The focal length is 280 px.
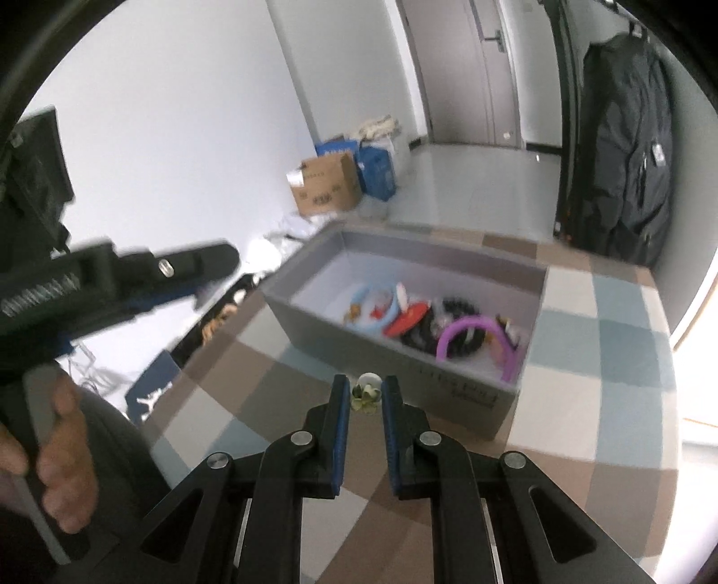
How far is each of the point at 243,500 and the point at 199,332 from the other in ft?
3.427

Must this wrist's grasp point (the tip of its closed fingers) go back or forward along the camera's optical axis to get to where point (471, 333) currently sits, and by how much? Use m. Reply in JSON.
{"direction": "forward", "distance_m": 0.071}

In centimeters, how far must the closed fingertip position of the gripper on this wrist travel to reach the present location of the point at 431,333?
8.5

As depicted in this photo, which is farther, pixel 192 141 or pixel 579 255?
pixel 192 141

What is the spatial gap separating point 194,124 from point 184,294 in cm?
105.5

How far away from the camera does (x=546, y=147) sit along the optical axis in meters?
1.630

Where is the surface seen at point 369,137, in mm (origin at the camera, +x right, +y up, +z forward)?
(16, 909, 1234)

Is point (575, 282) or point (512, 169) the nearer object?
point (575, 282)

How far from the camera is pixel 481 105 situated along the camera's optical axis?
5.506 ft

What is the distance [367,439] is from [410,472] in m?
0.108

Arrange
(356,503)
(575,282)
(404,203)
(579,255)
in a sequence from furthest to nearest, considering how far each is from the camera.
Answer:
(404,203)
(579,255)
(575,282)
(356,503)

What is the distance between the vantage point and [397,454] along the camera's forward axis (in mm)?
73

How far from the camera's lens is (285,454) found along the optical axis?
6.9 cm

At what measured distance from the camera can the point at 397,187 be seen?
1477 millimetres

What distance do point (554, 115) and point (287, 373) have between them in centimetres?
251.8

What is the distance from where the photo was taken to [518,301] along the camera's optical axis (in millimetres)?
180

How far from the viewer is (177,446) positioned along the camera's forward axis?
7.14 inches

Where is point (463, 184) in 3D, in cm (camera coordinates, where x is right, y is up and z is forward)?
(55.8, 73.9, 140.6)

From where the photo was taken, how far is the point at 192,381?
0.234 meters

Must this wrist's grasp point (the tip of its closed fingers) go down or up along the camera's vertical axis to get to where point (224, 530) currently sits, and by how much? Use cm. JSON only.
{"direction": "down", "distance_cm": 1.7}

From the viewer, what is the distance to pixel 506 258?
0.167m

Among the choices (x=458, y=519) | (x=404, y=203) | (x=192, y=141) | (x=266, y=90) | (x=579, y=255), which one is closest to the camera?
(x=458, y=519)

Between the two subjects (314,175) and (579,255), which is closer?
(579,255)

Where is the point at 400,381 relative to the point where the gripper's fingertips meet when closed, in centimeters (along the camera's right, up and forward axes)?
(1.9, -0.4, 2.9)

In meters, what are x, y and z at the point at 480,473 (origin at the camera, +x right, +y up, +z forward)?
(0.032, -0.045, 0.064)

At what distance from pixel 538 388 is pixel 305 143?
4.543 feet

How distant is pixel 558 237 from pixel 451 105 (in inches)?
68.99
